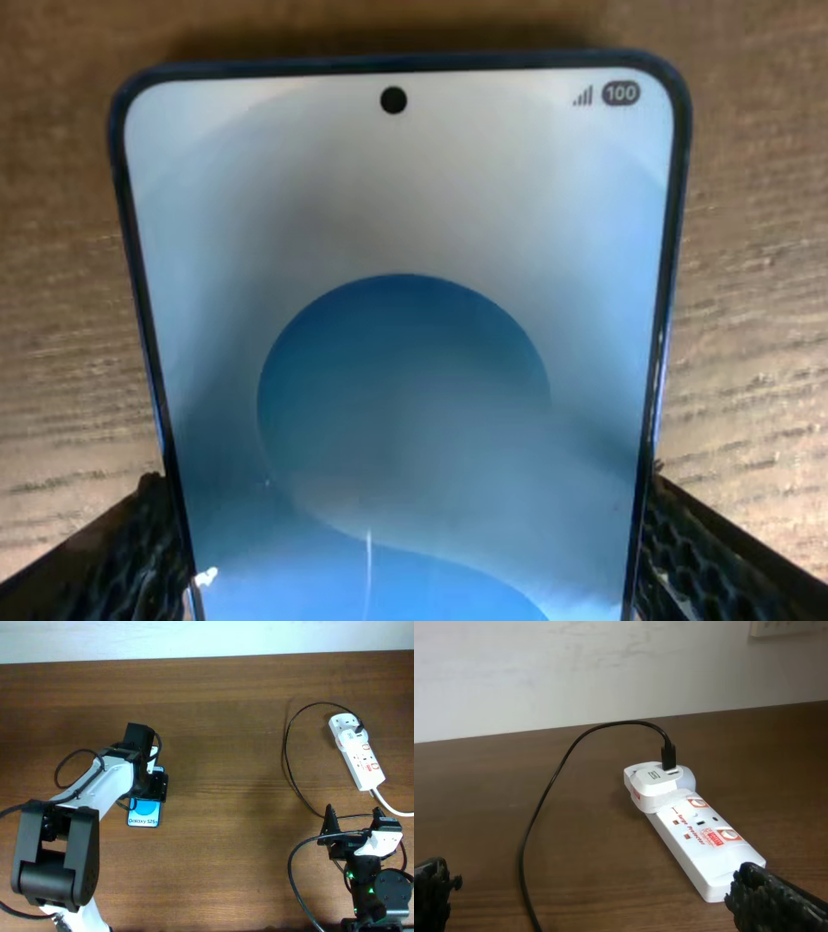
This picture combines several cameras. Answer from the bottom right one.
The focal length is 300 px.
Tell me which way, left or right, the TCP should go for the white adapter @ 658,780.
right
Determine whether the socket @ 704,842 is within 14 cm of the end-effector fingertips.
nope
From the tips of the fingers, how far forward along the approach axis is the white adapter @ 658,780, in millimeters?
220
